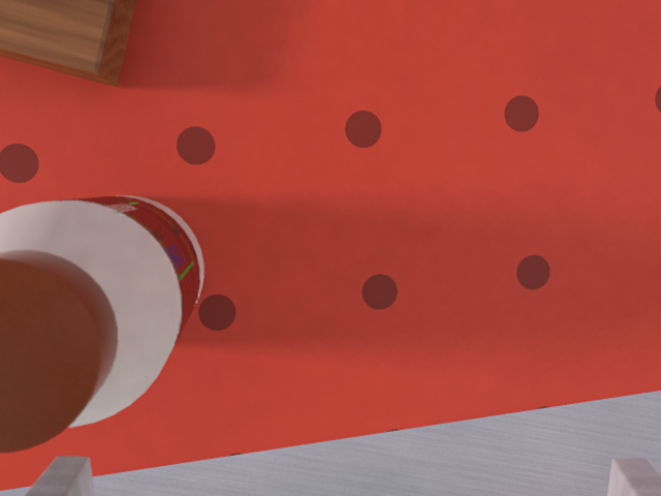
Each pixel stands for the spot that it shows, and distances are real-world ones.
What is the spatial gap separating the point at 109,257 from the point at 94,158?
86mm

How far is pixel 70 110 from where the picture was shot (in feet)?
0.638

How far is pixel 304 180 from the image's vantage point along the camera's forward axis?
0.204m

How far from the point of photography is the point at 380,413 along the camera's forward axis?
8.41 inches

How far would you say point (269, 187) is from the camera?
0.665ft

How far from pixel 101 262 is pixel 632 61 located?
17.8 centimetres

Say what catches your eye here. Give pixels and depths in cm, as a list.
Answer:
- bottle (49, 320): 10.1 cm

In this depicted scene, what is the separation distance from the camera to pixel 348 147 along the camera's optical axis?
20.4 cm

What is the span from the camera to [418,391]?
214mm

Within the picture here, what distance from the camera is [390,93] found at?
0.670ft

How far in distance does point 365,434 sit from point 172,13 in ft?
0.468

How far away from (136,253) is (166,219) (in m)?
0.049

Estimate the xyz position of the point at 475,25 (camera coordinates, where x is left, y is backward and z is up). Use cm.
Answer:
(-4.5, -20.5, 6.9)

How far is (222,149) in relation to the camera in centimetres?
20.0

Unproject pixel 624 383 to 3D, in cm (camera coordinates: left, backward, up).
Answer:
(-9.9, -22.2, -4.6)
